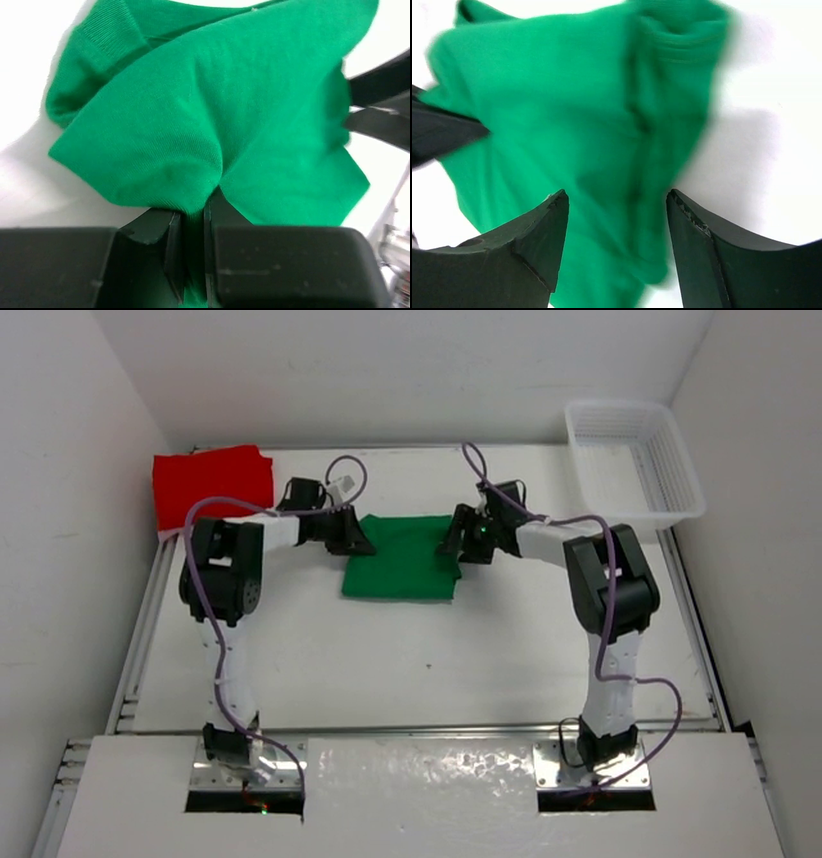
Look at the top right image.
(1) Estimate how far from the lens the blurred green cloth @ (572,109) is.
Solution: 16.4 centimetres.
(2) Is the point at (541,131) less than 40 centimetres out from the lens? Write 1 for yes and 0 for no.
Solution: 1
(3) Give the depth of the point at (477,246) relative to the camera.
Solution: 6.9 centimetres.
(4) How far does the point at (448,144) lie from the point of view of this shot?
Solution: 22.9 centimetres.
